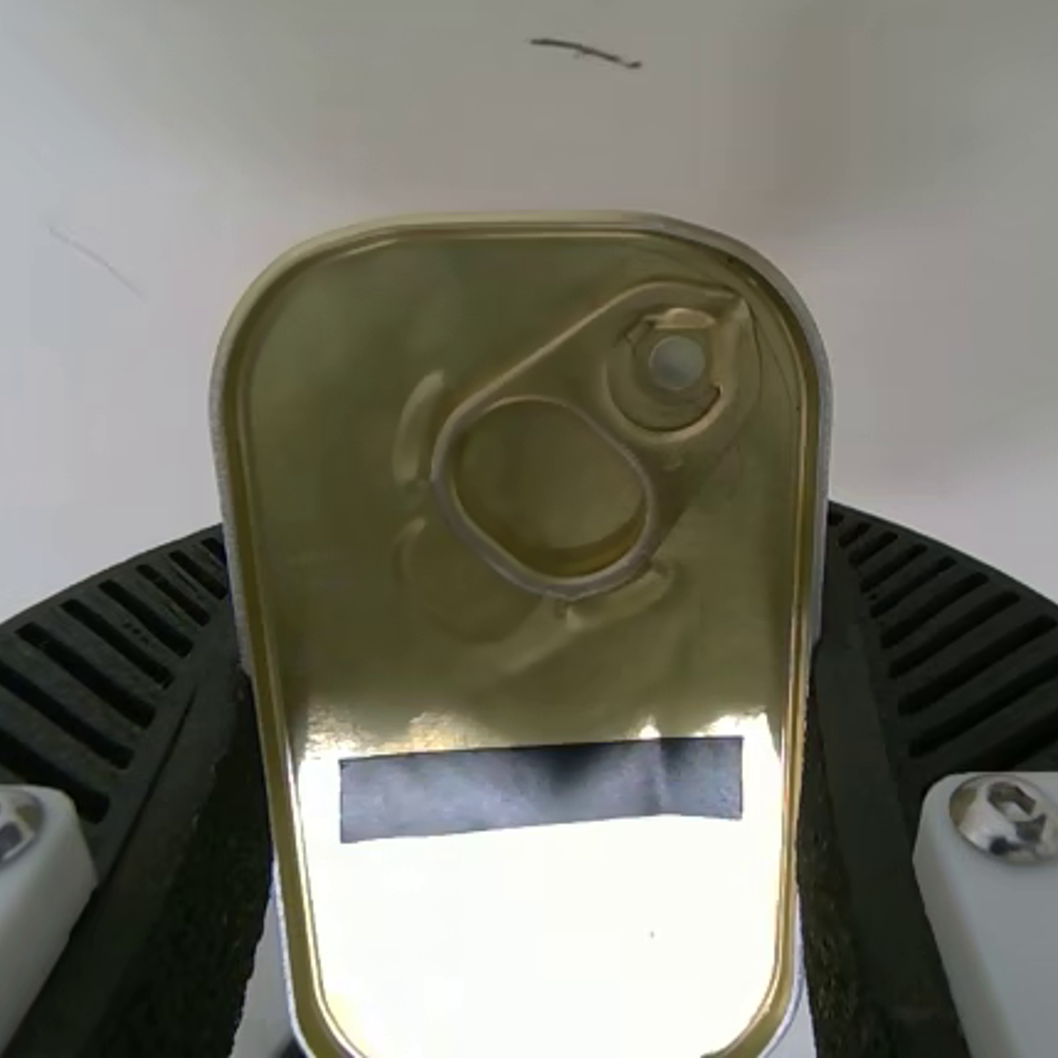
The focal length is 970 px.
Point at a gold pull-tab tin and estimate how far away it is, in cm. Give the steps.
Position in the image: (551, 664)
Edge pixels: (240, 637), (817, 637)
Size in pixels = 817 - 240 = 577 px
Physical size ≈ 5.3 cm
Distance from the camera = focal length · physical size / size in pixels = 970 · 5.3 / 577 = 8.9 cm
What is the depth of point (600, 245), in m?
0.08
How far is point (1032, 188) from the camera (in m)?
0.19
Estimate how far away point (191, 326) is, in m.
0.23
